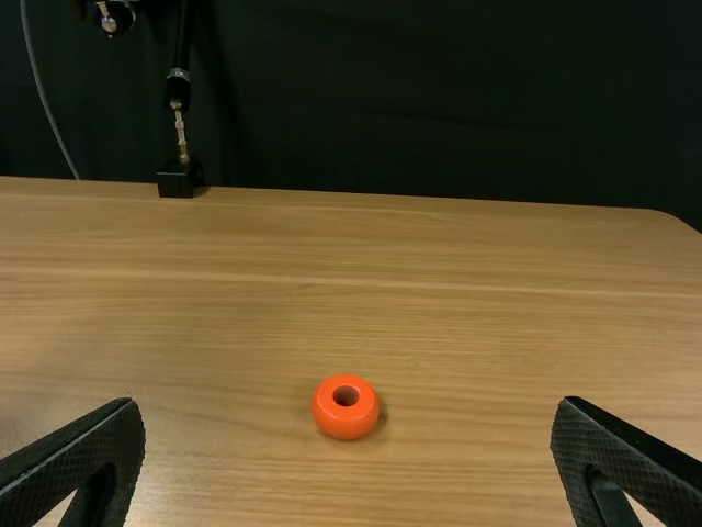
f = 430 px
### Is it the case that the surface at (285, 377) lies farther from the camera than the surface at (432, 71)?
no

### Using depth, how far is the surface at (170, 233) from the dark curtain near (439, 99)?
43 cm

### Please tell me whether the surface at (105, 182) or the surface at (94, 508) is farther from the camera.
I think the surface at (105, 182).

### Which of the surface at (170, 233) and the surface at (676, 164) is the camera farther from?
The surface at (676, 164) is the more distant one.

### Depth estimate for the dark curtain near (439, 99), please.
It's about 63 cm away.

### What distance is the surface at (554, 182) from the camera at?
Depth: 69 cm.

